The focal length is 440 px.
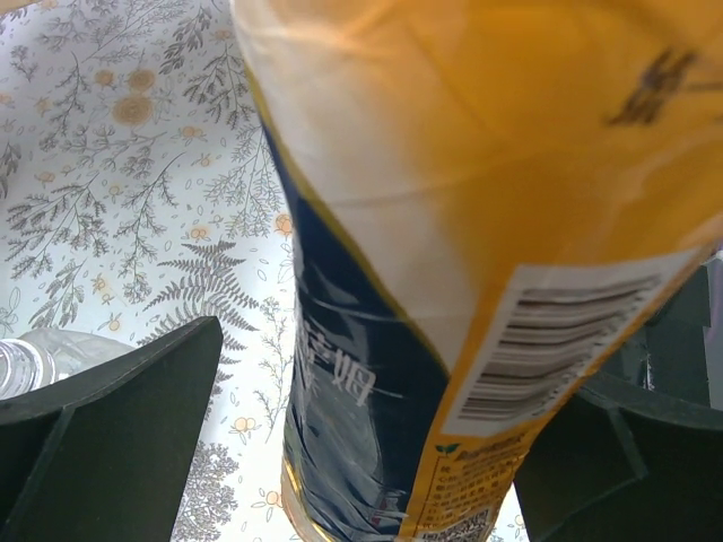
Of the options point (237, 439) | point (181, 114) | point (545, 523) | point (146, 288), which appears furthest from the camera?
point (181, 114)

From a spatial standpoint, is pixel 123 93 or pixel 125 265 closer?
pixel 125 265

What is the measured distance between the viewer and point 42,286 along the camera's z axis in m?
0.386

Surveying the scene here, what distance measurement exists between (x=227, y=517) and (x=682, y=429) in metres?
0.344

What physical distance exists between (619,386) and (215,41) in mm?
543

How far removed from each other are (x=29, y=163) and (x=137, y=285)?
0.176m

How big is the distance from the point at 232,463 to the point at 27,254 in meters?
0.264

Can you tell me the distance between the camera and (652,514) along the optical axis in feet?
0.229

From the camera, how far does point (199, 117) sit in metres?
0.460

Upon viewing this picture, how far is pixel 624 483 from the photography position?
76 mm

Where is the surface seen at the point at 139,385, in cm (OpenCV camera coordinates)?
(-4.6, 2.4, 9.6)

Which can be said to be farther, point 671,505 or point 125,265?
point 125,265

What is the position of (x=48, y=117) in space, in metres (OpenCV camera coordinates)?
(-0.312, -0.161, 0.448)

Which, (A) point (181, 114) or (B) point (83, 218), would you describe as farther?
(A) point (181, 114)

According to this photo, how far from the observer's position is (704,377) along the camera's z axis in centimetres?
39.4

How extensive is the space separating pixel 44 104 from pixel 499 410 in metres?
0.554

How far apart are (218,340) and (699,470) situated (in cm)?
12.4

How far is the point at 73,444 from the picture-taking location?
0.247ft

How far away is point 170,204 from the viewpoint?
1.382 ft

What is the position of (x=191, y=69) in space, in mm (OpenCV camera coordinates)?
(-177, -226, 482)

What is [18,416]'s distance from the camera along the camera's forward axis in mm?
68

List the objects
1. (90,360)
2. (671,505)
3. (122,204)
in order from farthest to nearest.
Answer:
(122,204) → (90,360) → (671,505)

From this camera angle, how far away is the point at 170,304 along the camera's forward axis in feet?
1.271
